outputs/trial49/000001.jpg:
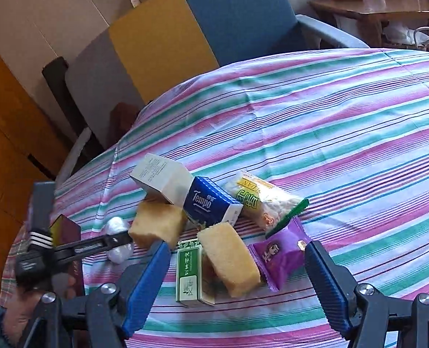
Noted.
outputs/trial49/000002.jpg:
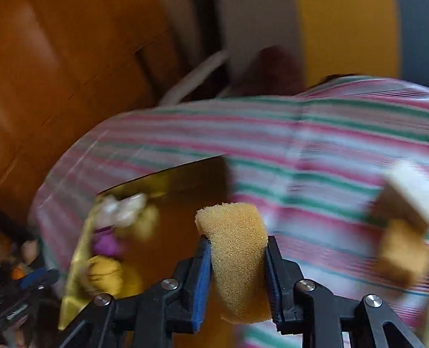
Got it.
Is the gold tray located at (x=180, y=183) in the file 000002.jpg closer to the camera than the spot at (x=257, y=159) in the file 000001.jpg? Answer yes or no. no
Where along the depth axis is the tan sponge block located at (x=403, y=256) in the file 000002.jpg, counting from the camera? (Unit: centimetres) approx. 15.7 cm
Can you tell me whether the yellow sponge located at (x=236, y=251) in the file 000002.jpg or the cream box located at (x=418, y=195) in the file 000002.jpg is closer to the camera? the yellow sponge
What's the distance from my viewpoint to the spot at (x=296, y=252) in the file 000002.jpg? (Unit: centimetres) approx. 24.2 cm
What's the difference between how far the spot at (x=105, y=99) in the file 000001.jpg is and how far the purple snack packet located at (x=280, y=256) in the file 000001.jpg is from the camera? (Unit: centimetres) approx. 77.6 cm
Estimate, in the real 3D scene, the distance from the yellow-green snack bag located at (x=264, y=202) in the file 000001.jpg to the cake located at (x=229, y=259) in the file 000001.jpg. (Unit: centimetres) approx. 7.3 cm
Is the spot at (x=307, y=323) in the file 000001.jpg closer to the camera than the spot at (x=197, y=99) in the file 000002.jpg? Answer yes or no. yes
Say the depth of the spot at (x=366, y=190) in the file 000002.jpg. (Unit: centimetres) approx. 25.5 cm
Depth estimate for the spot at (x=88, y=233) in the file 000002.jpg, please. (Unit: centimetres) approx. 35.0 cm
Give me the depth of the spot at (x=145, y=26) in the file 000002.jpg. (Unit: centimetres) approx. 105.2 cm
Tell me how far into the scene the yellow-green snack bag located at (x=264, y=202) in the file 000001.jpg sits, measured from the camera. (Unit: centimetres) approx. 21.7 cm
